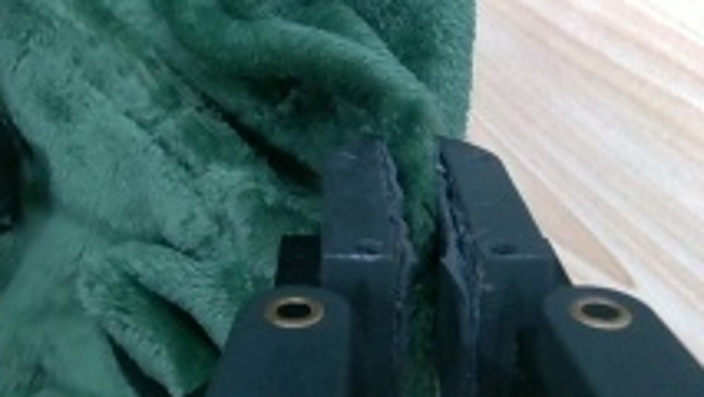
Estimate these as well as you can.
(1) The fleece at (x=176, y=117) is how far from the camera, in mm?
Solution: 118 millimetres
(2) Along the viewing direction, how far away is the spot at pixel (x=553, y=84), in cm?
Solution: 27.2 centimetres
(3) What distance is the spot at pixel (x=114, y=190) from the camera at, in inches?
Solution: 4.7 inches
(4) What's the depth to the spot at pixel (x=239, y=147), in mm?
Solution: 118 millimetres
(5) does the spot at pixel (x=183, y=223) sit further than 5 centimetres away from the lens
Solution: yes
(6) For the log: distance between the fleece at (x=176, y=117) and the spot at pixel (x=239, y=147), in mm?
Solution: 12 millimetres
